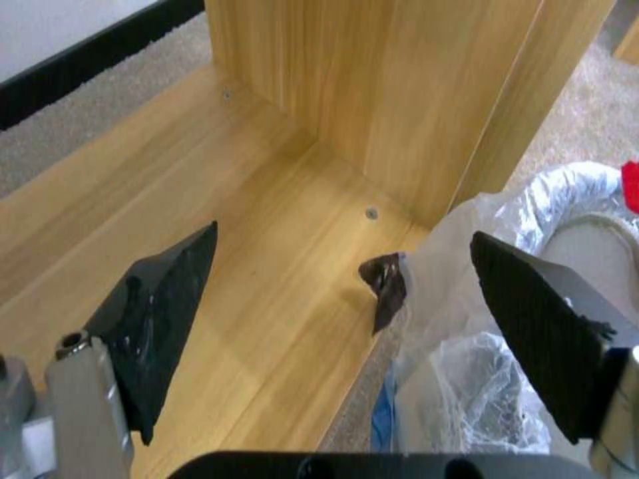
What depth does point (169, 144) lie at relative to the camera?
428 millimetres

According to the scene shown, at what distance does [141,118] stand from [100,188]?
0.103m

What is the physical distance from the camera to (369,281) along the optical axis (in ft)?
1.147

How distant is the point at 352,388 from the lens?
0.997 feet

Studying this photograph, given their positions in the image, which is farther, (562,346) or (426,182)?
(426,182)

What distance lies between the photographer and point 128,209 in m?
0.375

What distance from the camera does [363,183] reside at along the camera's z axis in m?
0.422

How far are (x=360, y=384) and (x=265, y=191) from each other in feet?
0.669

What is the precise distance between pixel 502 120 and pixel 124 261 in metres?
0.446

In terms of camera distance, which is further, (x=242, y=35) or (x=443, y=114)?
(x=242, y=35)

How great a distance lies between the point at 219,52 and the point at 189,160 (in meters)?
0.162

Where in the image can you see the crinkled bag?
(465, 319)

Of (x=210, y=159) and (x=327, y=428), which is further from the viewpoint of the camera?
(x=210, y=159)

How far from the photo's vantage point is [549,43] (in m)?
0.323

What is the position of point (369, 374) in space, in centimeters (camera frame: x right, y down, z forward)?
(4.9, 9.5, 31.2)

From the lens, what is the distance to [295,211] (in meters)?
0.390

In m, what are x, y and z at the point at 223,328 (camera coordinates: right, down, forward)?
(-0.092, 0.063, 0.317)

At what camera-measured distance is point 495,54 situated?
0.902 ft
